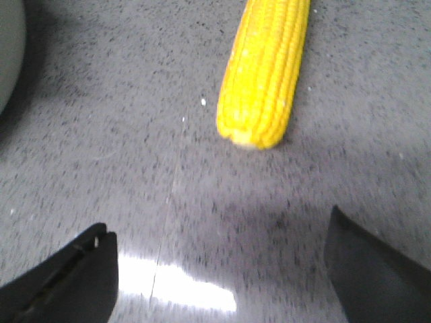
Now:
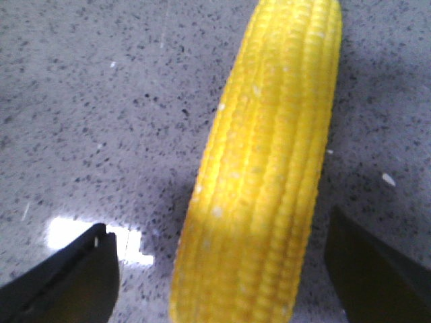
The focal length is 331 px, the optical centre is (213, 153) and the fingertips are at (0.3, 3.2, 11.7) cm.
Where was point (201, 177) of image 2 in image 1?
[234, 44]
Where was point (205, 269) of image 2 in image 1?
[238, 81]
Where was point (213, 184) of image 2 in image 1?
[242, 43]
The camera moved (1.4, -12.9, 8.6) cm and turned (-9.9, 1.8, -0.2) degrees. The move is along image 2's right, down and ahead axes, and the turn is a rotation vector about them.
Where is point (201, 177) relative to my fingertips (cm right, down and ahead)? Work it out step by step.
Match in image 1: (234, 44)
Lens distortion: small
With the camera's turn undone = (234, 44) rotated by (9.9, -1.8, 0.2) degrees = (225, -24)
Shift in y = -24 - 177 = -201 px
Pixels from centre = -24 - 153 = -177 px
Depth = (focal length * move down - pixels from centre * move ahead) / shift = (331 * (-12.9) - (-177) * 8.6) / (-201) = (-4269.9 - (-1522.2)) / (-201) = -2747.7 / (-201) = 13.7 cm
Right of the camera = (x - centre x) * depth / focal length = (201 - 213) * 13.7 / 331 = -0.5 cm
Down from the camera = (y - centre y) * depth / focal length = (177 - 153) * 13.7 / 331 = 1.0 cm
From the fingertips = (right, down, depth) - fingertips = (-0.5, 1.0, 13.7) - (0.3, 3.2, 11.7) = (-0.8, -2.2, 2.0) cm
Between the fingers? no
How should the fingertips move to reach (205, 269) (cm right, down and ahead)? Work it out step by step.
Match in image 1: (238, 81)
Lens distortion: small
With the camera's turn undone = (238, 81) rotated by (9.9, -1.8, 0.2) degrees = (229, 18)
Shift in y = 18 - 269 = -251 px
Pixels from centre = 18 - 153 = -135 px
Depth = (focal length * move down - pixels from centre * move ahead) / shift = (331 * (-12.9) - (-135) * 8.6) / (-251) = (-4269.9 - (-1161)) / (-251) = -3108.9 / (-251) = 12.4 cm
Right of the camera = (x - centre x) * depth / focal length = (205 - 213) * 12.4 / 331 = -0.3 cm
Down from the camera = (y - centre y) * depth / focal length = (269 - 153) * 12.4 / 331 = 4.3 cm
From the fingertips = (right, down, depth) - fingertips = (-0.3, 4.3, 12.4) - (0.3, 3.2, 11.7) = (-0.6, 1.1, 0.7) cm
Between the fingers? maybe
